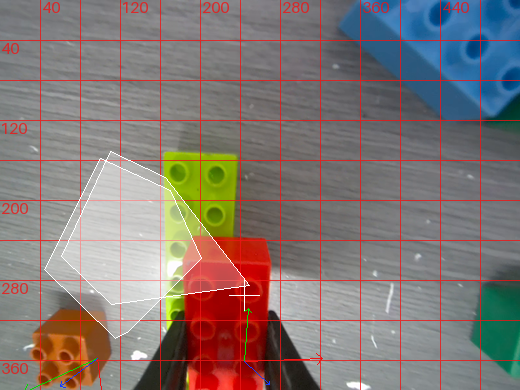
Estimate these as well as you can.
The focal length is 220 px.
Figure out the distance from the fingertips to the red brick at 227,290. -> 26 mm.
